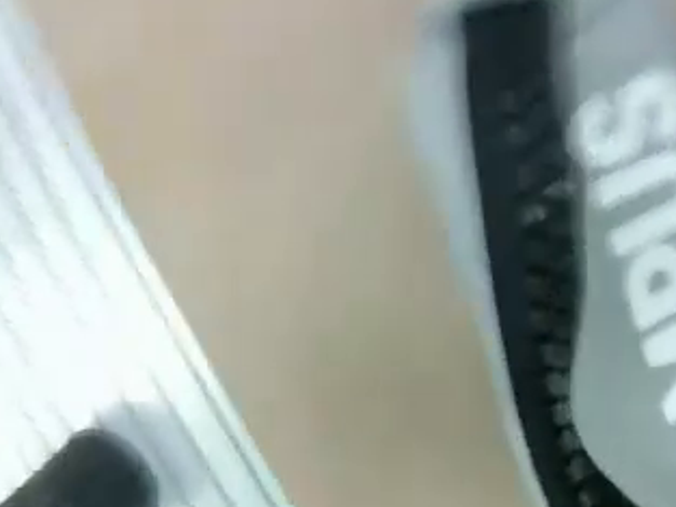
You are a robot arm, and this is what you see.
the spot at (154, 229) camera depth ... 11.7 in
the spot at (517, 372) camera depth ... 7.2 in
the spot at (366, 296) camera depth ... 11.0 in
